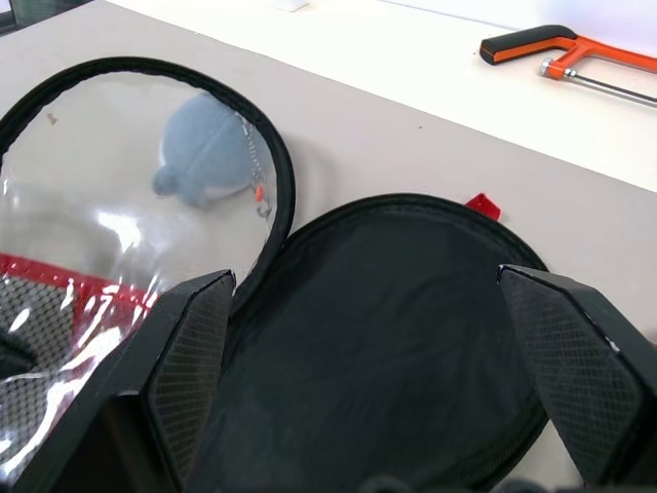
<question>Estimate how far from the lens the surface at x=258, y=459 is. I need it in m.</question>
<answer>It's about 0.205 metres away.</answer>
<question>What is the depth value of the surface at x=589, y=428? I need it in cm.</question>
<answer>I'd say 6.8 centimetres.</answer>
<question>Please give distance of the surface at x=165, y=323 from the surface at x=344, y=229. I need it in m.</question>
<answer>Around 0.218 metres.</answer>
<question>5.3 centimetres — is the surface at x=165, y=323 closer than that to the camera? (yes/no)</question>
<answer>no</answer>
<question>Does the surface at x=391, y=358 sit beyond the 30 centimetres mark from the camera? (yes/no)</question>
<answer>no</answer>
